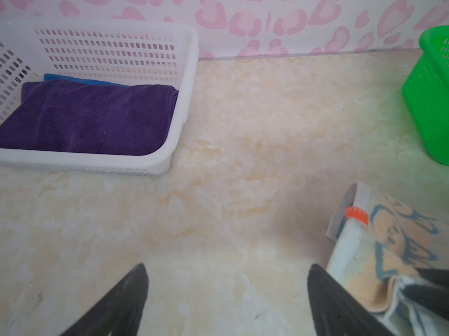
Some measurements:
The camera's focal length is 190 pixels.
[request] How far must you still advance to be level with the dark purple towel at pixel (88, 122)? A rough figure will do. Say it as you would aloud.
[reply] two hundred forty-five millimetres
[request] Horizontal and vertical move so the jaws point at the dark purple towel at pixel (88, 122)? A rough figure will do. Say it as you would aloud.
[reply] left: two hundred eighteen millimetres, then up: thirteen millimetres
